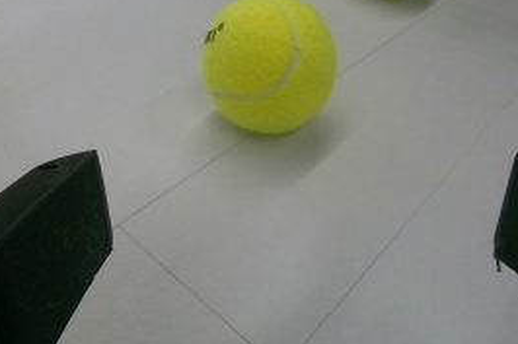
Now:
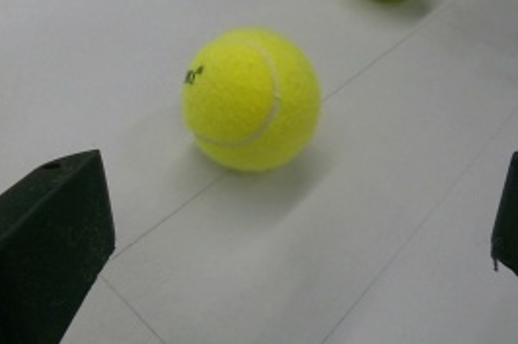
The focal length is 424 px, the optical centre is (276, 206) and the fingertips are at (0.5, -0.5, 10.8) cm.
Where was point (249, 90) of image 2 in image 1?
[269, 39]
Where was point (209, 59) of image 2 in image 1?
[229, 15]
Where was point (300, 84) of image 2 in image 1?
[319, 37]
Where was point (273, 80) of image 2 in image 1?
[293, 31]
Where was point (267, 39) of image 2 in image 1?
out of view
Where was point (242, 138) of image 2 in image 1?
[263, 90]
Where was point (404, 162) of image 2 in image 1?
[418, 128]
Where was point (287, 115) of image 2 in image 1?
[307, 66]
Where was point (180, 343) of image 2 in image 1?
[205, 289]
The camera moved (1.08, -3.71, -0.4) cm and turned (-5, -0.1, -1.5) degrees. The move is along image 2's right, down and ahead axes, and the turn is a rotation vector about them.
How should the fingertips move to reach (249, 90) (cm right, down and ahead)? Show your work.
Match in image 1: (269, 39)
Lens distortion: small
Without the rotation = (269, 39) rotated by (5, 0.1, 1.5) degrees = (275, -5)
Disparity in y = -5 - 90 = -95 px
Pixels from centre = -5 - 206 = -211 px
Depth = (focal length * move down - pixels from centre * move ahead) / disparity = (424 * (-3.71) - (-211) * (-0.4)) / (-95) = (-1573.04 - 84.4) / (-95) = -1657.44 / (-95) = 17.4 cm
Right of the camera = (x - centre x) * depth / focal length = (249 - 276) * 17.4 / 424 = -1.1 cm
Down from the camera = (y - centre y) * depth / focal length = (90 - 206) * 17.4 / 424 = -4.8 cm
From the fingertips = (right, down, depth) - fingertips = (-1.1, -4.8, 17.4) - (0.5, -0.5, 10.8) = (-1.6, -4.3, 6.6) cm
Between the fingers? no
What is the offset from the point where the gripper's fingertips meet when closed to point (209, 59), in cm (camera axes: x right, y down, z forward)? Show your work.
Match in image 1: (229, 15)
Lens distortion: small
Without the rotation = (229, 15) rotated by (5, 0.1, 1.5) degrees = (233, -33)
Disparity in y = -33 - 59 = -92 px
Pixels from centre = -33 - 206 = -239 px
Depth = (focal length * move down - pixels from centre * move ahead) / disparity = (424 * (-3.71) - (-239) * (-0.4)) / (-92) = (-1573.04 - 95.6) / (-92) = -1668.64 / (-92) = 18.1 cm
Right of the camera = (x - centre x) * depth / focal length = (209 - 276) * 18.1 / 424 = -2.9 cm
Down from the camera = (y - centre y) * depth / focal length = (59 - 206) * 18.1 / 424 = -6.3 cm
From the fingertips = (right, down, depth) - fingertips = (-2.9, -6.3, 18.1) - (0.5, -0.5, 10.8) = (-3.4, -5.8, 7.3) cm
Between the fingers? no
